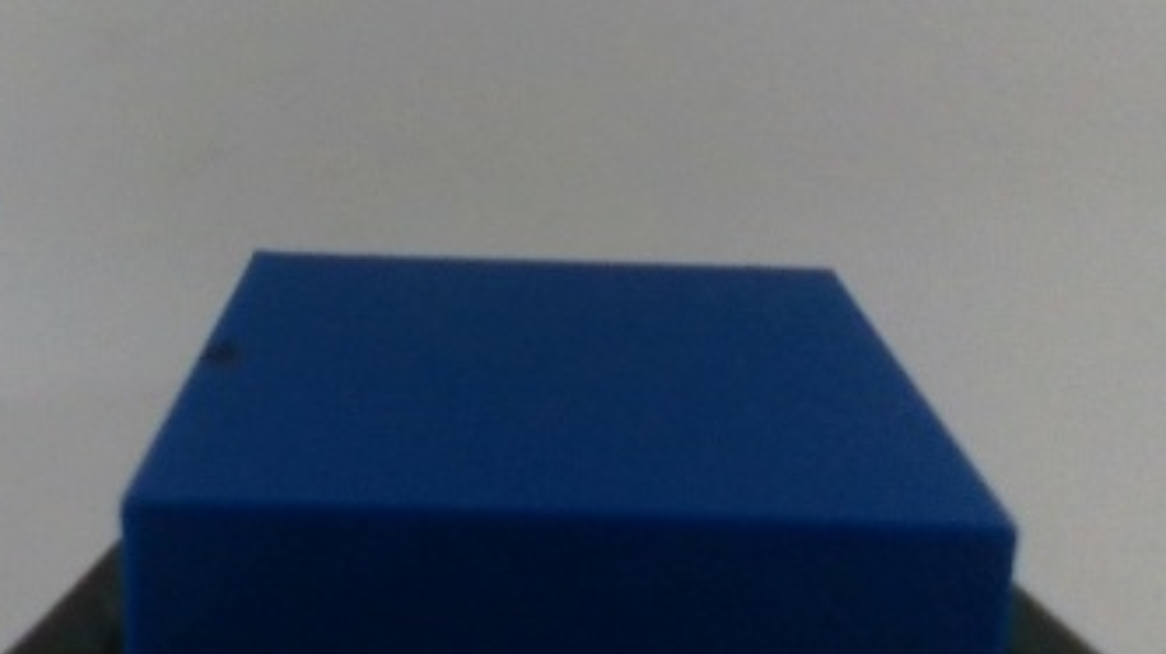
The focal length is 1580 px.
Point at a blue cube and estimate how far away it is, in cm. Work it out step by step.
Location: (572, 529)
Edge pixels: (124, 561), (1010, 561)
Span in the image = 1010 - 124 = 886 px
Real span ≈ 5.9 cm
Distance from the camera = focal length · real span / span in the image = 1580 · 5.9 / 886 = 10.5 cm
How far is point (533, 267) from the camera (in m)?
0.189
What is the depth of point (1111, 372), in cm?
37.4
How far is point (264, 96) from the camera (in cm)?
40.0
